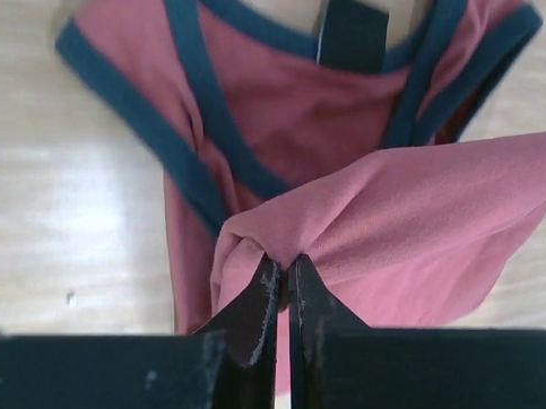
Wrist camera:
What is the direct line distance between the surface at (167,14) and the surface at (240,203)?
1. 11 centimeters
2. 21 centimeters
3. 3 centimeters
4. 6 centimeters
1
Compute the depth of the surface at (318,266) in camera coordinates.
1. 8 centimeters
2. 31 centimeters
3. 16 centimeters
3
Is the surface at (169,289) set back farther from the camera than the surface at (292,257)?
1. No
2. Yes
2
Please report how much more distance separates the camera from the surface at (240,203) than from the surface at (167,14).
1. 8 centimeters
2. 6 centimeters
2
